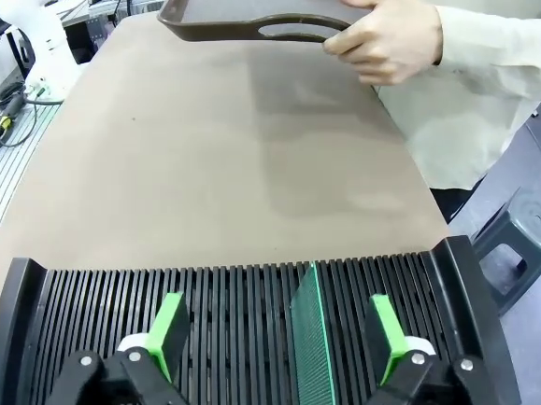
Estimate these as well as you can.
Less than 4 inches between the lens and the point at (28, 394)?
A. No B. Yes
A.
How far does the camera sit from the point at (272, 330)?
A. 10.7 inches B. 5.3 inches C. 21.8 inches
A.
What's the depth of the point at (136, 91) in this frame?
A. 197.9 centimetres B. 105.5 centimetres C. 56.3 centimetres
C.
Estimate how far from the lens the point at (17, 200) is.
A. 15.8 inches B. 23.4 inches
A.
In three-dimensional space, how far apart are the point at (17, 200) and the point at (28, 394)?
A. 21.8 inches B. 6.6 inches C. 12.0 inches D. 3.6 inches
C.
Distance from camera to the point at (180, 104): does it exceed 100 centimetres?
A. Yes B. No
B.
